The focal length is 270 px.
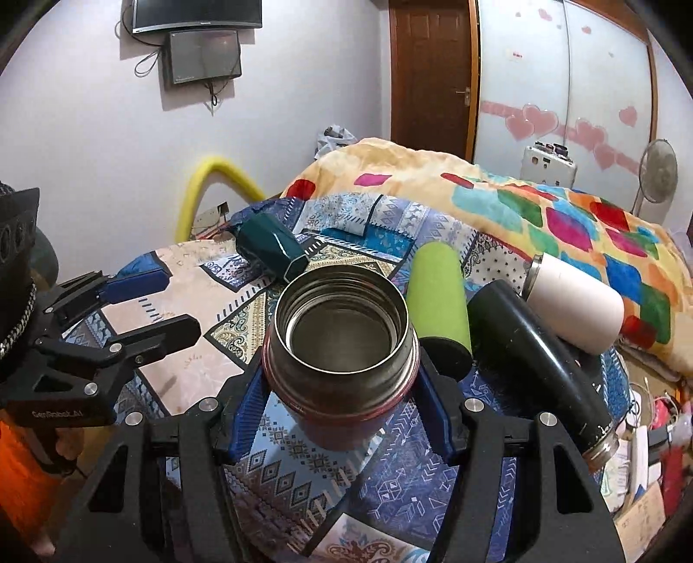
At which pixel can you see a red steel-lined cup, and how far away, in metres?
(341,345), 0.115 metres

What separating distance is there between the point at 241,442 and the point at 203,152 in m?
1.388

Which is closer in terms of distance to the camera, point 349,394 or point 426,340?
point 349,394

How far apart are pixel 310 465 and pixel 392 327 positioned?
0.445 ft

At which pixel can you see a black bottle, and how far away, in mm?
(538, 345), 173 mm

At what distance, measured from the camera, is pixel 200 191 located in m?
1.147

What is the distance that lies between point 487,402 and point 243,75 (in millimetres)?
1621

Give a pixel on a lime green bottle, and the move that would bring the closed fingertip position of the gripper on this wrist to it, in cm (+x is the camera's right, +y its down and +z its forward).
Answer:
(439, 299), offset (8.6, -2.6, 9.1)

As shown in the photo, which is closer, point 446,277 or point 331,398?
point 331,398

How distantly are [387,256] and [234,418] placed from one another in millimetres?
350

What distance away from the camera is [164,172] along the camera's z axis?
94.2 cm

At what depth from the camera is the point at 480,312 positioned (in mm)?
227

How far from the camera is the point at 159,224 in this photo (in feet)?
3.357

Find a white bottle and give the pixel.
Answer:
[572,307]

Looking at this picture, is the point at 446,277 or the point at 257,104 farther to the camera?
the point at 257,104

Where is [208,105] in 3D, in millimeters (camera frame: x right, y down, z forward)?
(-636, -887, 972)

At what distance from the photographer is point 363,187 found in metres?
0.637

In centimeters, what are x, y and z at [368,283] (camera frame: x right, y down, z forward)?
(1.3, -0.1, 11.4)

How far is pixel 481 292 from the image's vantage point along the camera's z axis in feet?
0.764

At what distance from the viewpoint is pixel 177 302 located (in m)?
0.320

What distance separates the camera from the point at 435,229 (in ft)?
1.678
